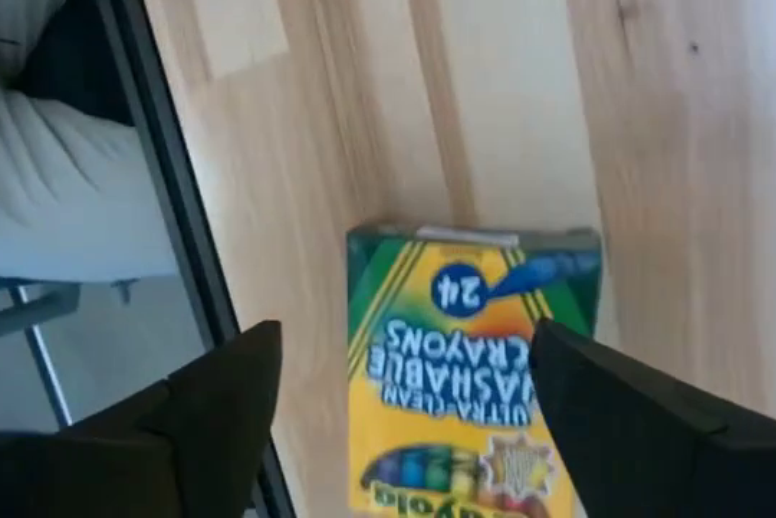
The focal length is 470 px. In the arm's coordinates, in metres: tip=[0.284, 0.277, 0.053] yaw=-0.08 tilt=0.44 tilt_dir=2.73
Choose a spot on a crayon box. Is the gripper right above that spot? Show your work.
Crayon box: at (467, 366)
Where the gripper would land: (436, 313)
Gap right in the picture ≈ 0.009 m
Gap up in the picture ≈ -0.014 m
Picture right, in the arm's axes = (cos(yaw), sin(yaw)) = (cos(-0.08), sin(-0.08)) = (0.997, -0.080)
Picture up, in the arm's axes = (-sin(yaw), cos(yaw)) = (0.080, 0.997)
Move = gap right × picture right + gap up × picture up = 0.009 × (0.997, -0.080) + (-0.014) × (0.080, 0.997) = (0.008, -0.015) m
Goal = tip + move = (0.284, 0.277) + (0.008, -0.015) = (0.292, 0.262) m
Length of the move = √(0.008² + (-0.015)²) = 0.017 m
Lined up (within 0.02 m)? 0.017 < 0.02, so yes
